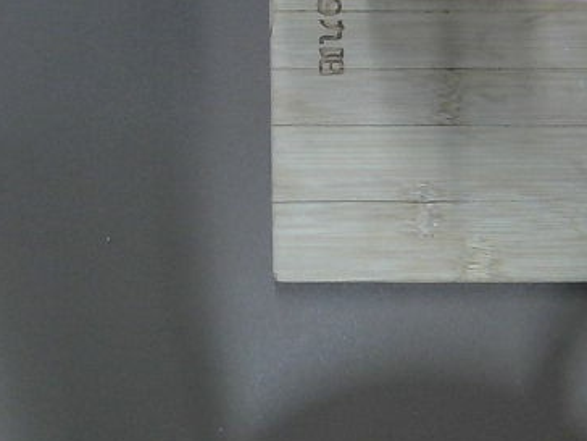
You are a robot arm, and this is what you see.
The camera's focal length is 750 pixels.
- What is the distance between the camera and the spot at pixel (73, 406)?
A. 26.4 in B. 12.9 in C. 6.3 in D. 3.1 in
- B
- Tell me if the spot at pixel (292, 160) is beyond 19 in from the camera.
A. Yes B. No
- B
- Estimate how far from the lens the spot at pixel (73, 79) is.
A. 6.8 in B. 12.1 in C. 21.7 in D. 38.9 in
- B
